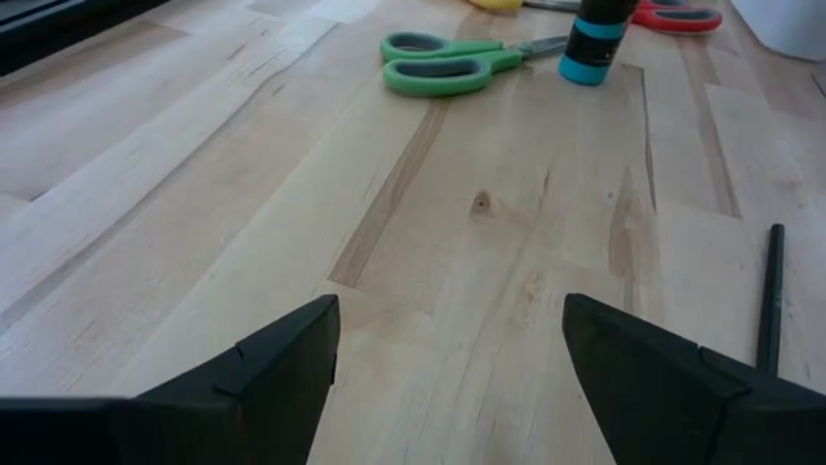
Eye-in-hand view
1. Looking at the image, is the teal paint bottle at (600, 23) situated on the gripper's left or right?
right
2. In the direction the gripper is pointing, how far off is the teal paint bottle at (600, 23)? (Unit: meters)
0.20
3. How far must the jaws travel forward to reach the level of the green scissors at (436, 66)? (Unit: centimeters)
19
